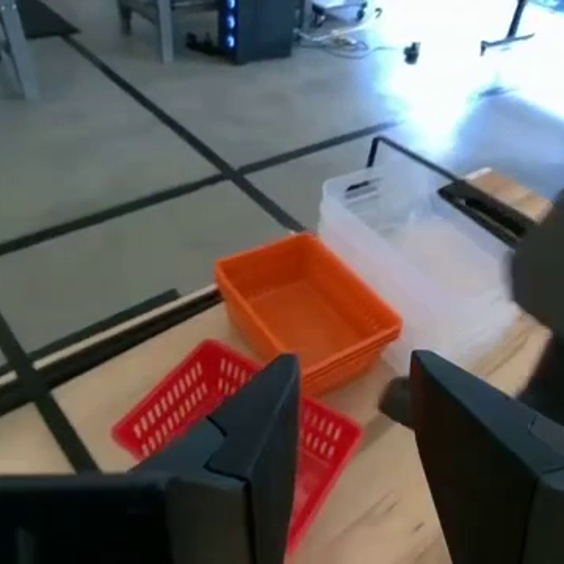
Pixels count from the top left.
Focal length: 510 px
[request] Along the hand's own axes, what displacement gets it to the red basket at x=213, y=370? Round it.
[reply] 4 inches left, 7 inches down, 12 inches forward
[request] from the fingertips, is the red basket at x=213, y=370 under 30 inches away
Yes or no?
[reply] Yes
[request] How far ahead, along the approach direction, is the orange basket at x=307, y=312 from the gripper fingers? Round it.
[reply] About 15 inches
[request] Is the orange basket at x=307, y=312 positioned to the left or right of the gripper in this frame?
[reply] Left
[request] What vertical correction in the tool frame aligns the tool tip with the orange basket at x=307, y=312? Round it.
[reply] 6 inches down
